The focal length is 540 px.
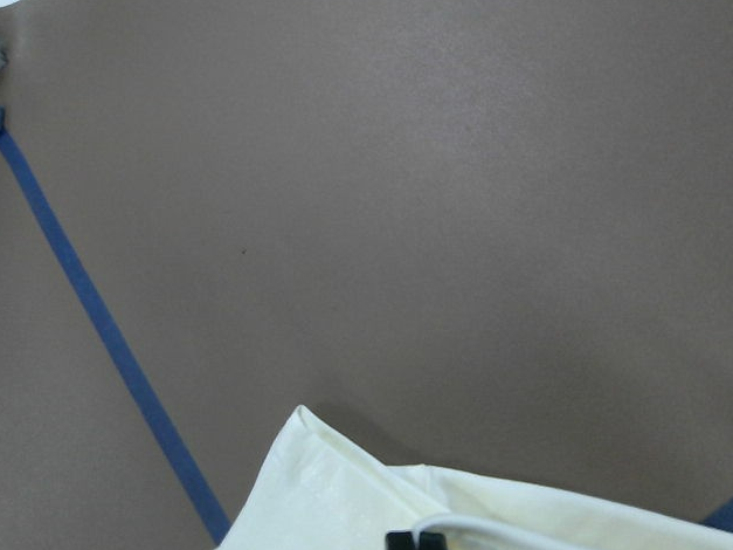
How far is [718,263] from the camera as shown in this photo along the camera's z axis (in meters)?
0.184

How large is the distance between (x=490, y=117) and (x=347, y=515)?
0.164 m

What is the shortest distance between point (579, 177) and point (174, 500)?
20.8cm

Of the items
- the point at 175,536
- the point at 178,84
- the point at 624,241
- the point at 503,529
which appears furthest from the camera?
the point at 178,84

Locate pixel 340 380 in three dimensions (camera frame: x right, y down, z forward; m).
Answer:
(-0.010, 0.042, 0.216)

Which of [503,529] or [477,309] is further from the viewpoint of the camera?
[477,309]

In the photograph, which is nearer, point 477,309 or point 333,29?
point 477,309

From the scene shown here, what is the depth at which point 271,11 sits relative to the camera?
263 mm

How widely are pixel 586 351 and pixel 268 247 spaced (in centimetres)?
13.5

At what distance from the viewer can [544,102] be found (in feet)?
0.701

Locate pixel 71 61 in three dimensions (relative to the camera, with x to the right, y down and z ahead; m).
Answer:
(-0.162, -0.117, 0.296)

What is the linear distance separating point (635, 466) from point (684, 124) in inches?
4.84

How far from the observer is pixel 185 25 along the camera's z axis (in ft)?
0.910

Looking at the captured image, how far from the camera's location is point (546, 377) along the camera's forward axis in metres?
0.193

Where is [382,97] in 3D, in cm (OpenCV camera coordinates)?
(0.7, -7.7, 23.6)

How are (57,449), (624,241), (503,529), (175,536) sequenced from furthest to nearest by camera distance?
1. (57,449)
2. (175,536)
3. (624,241)
4. (503,529)

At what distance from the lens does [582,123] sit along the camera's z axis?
0.208 meters

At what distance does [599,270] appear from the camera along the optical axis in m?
0.195

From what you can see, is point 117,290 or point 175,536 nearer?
point 175,536

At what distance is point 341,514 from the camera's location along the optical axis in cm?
20.1

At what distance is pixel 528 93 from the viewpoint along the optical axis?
0.216m

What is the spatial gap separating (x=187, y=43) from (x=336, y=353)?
17.8cm

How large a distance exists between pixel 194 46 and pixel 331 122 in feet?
0.300
